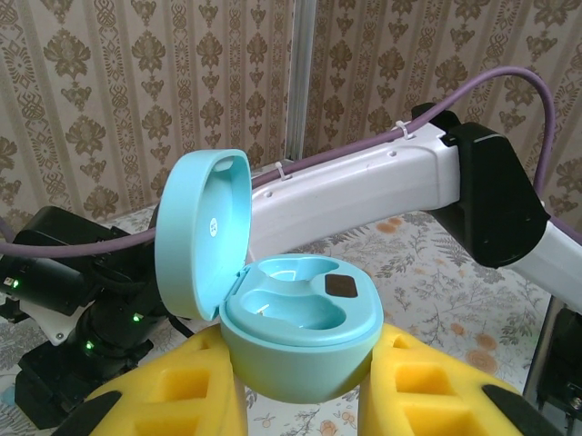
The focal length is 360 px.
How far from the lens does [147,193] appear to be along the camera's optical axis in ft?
2.556

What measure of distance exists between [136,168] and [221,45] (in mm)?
327

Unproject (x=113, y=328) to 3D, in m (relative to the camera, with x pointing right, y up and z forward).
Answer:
(-0.145, -0.088, 0.282)

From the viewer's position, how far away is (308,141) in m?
1.046

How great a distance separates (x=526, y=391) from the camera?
432mm

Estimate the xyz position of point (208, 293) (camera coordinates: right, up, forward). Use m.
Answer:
(-0.021, -0.018, 0.086)

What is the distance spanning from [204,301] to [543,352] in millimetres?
571

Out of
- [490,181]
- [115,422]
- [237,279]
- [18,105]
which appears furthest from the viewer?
[18,105]

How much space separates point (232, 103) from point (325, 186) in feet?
2.255

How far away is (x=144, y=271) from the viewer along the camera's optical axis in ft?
0.818

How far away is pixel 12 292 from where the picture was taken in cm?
24.6

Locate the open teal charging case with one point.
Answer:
[296, 318]

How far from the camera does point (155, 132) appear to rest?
74.0 centimetres

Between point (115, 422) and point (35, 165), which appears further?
point (35, 165)

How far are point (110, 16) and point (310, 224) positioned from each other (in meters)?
0.579

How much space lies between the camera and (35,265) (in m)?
0.246

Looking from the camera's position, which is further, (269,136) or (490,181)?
(269,136)

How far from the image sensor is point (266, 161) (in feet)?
3.424
